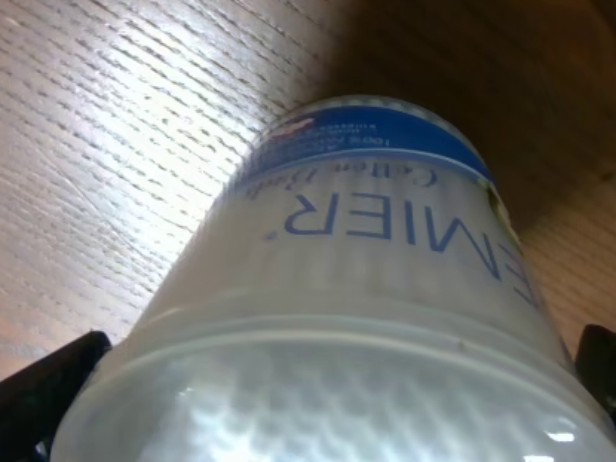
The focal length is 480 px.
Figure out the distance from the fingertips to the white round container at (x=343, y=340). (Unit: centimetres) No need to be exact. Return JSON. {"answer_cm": 4}
